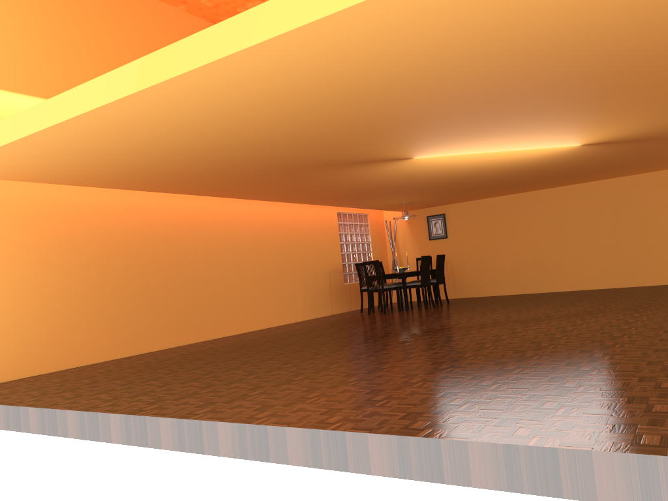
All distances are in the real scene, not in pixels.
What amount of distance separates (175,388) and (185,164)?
199 cm

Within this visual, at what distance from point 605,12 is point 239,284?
5854 mm

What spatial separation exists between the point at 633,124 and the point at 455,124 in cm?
186

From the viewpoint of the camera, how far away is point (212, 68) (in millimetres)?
2846

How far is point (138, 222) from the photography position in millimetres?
6462

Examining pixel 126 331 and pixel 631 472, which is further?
pixel 126 331

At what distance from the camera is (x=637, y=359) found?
3.28 m

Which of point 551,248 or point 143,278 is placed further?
point 551,248

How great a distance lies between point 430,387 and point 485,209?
7.59 m

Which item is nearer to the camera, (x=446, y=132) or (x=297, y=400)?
(x=297, y=400)

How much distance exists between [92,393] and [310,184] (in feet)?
11.4

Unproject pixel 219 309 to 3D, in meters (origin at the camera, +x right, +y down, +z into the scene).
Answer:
(-1.46, 0.75, 7.35)

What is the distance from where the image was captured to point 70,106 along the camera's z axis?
11.1 feet

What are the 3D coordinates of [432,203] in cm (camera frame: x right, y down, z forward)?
(170, -82, 1003)

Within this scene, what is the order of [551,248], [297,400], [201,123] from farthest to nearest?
[551,248]
[201,123]
[297,400]

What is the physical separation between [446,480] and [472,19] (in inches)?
76.4

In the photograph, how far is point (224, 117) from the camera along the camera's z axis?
3679mm

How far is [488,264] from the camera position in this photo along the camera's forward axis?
10.2m

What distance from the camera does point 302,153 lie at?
4.99m

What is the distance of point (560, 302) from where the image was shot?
7505 millimetres

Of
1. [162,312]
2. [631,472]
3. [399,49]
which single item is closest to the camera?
[631,472]

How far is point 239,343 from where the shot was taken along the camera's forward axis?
638 cm

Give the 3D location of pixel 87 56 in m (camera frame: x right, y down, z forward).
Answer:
(-2.62, -2.06, 6.14)
